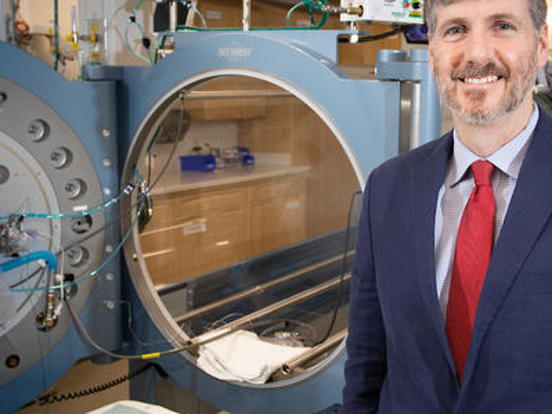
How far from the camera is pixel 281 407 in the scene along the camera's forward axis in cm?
218

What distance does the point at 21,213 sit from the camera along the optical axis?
7.34 ft

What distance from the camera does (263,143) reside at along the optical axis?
2.92 metres

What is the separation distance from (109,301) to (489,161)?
5.38 feet

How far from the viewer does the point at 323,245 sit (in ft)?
9.94

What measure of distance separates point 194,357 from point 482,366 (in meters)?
1.45

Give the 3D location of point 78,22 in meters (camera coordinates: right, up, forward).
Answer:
(-0.89, 0.83, 3.37)

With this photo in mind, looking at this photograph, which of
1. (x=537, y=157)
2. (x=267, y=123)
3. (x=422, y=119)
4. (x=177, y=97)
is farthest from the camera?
(x=267, y=123)

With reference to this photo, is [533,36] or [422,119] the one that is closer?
[533,36]

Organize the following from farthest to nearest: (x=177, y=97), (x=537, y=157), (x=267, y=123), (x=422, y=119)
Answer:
(x=267, y=123) > (x=177, y=97) > (x=422, y=119) > (x=537, y=157)

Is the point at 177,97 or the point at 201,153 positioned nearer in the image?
the point at 177,97

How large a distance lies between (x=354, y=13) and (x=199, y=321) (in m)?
1.28

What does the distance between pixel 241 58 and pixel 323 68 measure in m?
0.28

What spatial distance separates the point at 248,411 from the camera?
2.28 metres

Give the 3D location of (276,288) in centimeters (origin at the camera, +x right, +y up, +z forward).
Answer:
(0, -32, 287)

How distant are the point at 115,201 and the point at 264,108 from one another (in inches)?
26.1

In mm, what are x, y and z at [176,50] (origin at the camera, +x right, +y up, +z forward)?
(-304, 478, 2279)

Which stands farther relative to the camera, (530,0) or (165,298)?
(165,298)

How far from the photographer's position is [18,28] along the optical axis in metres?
4.10

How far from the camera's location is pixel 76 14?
3483 millimetres

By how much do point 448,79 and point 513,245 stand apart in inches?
11.7

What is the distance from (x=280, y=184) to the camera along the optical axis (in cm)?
296

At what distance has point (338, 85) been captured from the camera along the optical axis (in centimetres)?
190
